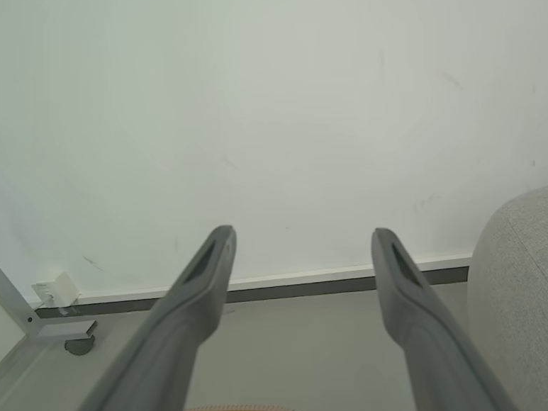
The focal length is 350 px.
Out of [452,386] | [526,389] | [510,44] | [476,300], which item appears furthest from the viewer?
[510,44]

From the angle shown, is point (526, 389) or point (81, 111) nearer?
point (526, 389)

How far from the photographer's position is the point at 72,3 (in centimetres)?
62.9

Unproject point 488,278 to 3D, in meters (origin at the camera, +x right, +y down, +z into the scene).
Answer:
(0.242, 0.083, 0.366)

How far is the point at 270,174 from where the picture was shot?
69.9 cm

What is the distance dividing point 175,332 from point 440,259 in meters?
0.73

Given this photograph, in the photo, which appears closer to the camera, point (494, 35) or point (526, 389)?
point (526, 389)

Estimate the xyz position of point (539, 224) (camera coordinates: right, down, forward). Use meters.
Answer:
(0.274, 0.020, 0.328)

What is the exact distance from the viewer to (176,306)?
80 millimetres

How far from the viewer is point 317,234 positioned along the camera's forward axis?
2.439 feet

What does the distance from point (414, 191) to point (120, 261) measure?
0.73 meters

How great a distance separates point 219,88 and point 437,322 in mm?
629

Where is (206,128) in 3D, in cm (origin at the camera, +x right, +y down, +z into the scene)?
(-13.0, -14.7, 68.1)

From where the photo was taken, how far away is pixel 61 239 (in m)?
0.92

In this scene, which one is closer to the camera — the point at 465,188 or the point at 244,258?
the point at 465,188

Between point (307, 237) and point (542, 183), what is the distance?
0.47 m

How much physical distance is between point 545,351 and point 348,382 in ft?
1.37

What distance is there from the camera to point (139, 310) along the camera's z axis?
3.207 feet

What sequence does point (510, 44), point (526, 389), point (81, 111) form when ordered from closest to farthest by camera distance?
point (526, 389)
point (510, 44)
point (81, 111)

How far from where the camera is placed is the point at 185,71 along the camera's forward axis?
0.64m

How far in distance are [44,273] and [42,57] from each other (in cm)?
59.7

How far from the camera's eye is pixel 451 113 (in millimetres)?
565

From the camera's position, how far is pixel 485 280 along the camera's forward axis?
14.90 inches
